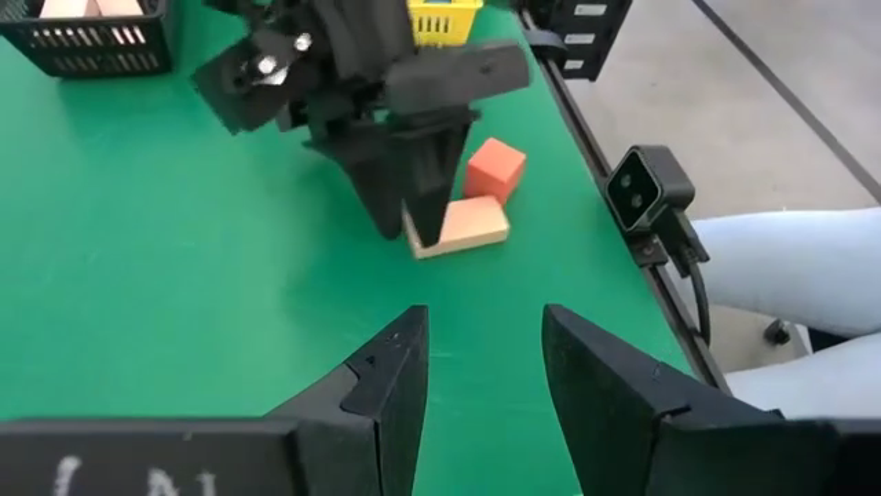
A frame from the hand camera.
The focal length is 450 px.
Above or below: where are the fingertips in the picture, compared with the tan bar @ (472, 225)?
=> below
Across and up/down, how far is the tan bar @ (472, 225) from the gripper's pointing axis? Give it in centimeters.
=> 0.7 cm to the right; 2.4 cm down
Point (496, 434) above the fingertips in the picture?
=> no
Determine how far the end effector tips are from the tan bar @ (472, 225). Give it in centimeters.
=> roughly 17.2 cm
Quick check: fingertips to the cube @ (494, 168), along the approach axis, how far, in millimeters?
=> roughly 189 mm
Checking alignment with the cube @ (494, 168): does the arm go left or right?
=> right
